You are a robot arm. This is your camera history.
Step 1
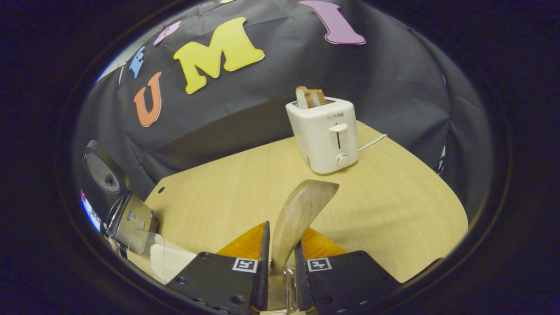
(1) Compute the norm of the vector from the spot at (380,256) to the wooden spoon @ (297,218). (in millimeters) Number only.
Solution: 173
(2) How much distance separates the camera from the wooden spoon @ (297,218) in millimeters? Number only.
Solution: 86
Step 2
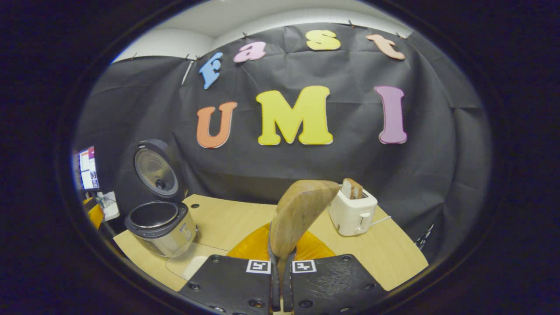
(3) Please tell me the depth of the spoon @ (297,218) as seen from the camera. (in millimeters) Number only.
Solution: 85
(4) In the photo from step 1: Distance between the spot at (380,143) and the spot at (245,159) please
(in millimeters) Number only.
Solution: 446
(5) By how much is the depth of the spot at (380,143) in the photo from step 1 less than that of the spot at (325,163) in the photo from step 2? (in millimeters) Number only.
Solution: 267
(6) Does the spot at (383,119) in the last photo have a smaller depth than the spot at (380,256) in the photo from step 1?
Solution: Nope.
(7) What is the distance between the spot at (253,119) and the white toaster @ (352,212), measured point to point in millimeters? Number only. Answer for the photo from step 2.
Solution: 643
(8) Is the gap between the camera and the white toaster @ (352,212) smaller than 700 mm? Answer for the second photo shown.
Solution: Yep.
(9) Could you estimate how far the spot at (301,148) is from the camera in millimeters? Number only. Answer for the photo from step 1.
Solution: 376
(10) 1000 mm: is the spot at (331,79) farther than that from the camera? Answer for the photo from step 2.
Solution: Nope.
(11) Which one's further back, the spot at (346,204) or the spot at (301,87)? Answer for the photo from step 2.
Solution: spot at (301,87)
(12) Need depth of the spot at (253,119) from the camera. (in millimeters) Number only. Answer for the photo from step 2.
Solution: 693
